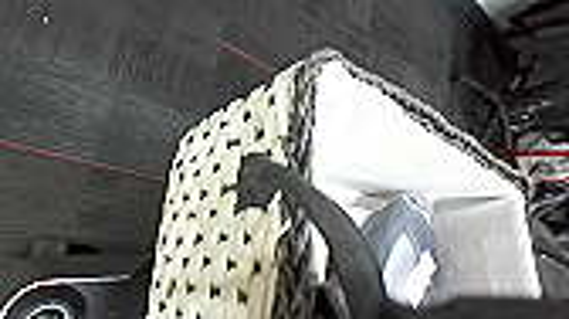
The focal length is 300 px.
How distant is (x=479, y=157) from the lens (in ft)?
1.124

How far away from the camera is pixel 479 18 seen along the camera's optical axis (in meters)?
1.875

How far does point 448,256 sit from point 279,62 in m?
0.822

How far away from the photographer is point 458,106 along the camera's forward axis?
1.771m

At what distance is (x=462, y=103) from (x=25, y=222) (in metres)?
2.050

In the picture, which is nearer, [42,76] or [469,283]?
[469,283]

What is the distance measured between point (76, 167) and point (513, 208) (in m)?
0.816

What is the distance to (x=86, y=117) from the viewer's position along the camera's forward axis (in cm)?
70.1

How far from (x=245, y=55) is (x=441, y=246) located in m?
0.789

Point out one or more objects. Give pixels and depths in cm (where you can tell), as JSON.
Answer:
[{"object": "dark carpet floor", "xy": [93, 93], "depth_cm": 71.0}, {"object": "cream woven basket", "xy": [221, 246]}]

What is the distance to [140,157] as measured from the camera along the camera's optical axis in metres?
0.763

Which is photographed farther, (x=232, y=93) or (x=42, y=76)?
(x=232, y=93)

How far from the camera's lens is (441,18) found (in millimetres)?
1718

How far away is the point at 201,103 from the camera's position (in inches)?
34.05

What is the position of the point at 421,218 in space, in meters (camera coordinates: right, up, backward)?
(0.182, -0.065, -0.390)

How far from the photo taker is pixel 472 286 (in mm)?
379

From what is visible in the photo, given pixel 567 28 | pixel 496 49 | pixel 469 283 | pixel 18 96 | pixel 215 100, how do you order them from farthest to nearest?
pixel 496 49, pixel 567 28, pixel 215 100, pixel 18 96, pixel 469 283

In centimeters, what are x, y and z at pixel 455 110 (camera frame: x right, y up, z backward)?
(101.1, 33.3, -174.7)
